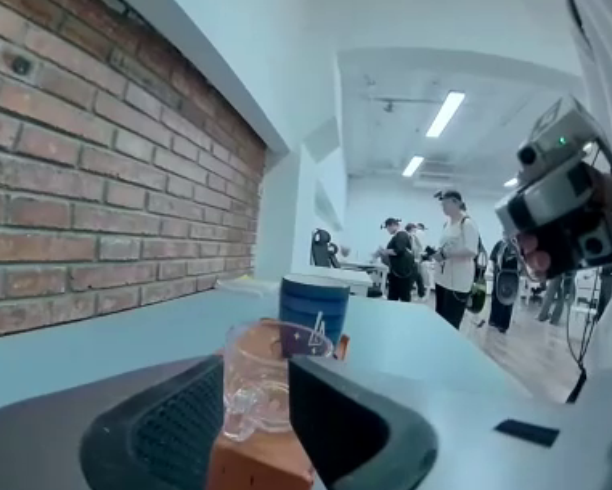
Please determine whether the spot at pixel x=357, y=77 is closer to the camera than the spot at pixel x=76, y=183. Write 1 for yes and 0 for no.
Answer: 0
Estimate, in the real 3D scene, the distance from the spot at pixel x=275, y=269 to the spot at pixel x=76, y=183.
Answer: That's roughly 91.6 cm.
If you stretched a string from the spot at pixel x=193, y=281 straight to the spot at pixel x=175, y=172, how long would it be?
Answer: About 33.8 cm, straight-line.
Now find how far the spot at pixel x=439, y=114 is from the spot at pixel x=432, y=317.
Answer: It comes to 314.8 cm.
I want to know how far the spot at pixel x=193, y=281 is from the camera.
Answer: Roughly 69.5 cm.
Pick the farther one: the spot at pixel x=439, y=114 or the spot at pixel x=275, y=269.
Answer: The spot at pixel x=439, y=114 is farther.
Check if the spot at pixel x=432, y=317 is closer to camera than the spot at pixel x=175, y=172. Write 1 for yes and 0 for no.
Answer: 0
